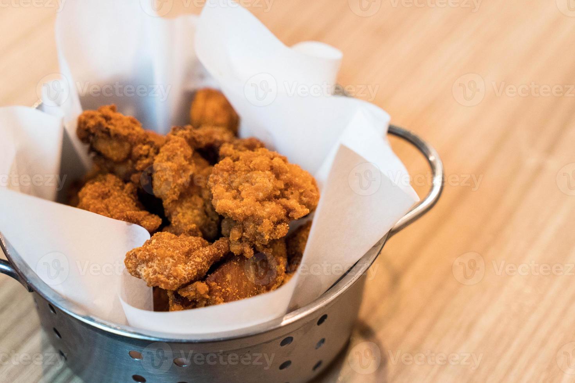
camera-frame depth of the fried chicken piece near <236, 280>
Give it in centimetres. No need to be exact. Roughly 30 centimetres
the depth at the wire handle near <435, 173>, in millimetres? Roughly 344 millimetres
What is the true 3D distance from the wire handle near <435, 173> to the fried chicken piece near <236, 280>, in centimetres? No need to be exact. Roughly 10 centimetres
